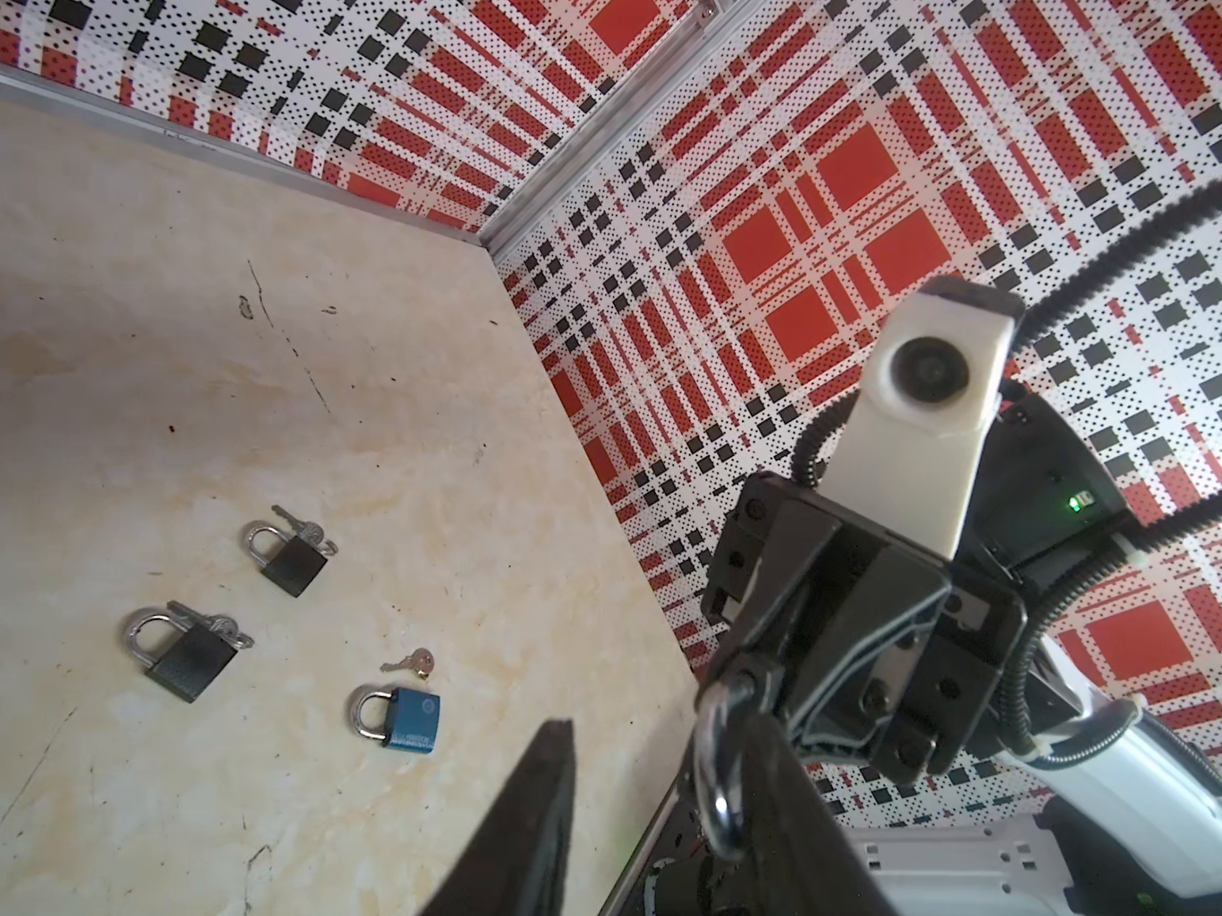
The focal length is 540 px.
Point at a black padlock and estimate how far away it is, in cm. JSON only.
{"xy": [294, 565], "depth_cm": 37.3}
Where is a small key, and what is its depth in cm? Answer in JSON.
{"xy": [420, 661], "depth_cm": 42.5}
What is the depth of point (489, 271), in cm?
77.0
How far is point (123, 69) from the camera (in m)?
0.449
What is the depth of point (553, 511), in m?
0.646
